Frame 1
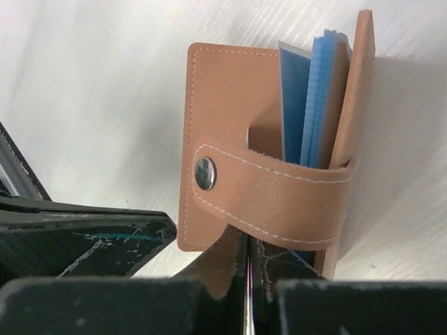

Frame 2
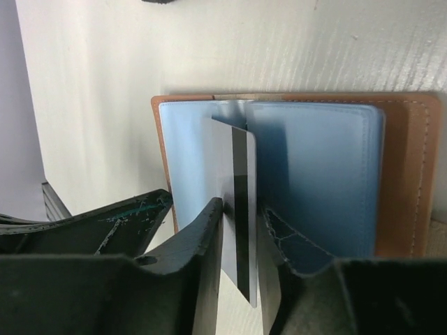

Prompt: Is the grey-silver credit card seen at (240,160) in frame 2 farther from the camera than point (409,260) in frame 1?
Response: Nope.

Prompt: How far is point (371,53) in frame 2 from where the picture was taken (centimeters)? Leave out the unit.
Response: 9.8

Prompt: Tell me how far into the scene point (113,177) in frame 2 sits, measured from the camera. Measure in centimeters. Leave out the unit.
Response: 30.3

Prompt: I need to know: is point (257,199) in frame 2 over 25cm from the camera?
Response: Nope.

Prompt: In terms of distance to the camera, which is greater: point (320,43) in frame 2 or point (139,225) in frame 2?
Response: point (139,225) in frame 2

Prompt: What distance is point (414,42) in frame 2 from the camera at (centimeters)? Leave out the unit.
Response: 8.8

